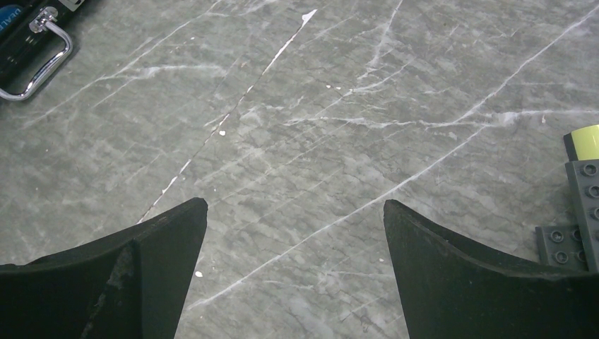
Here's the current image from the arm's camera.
the chrome handle lateral offset from jaws - 11.7in to the left
fingertip plane to the chrome handle - 10.6in
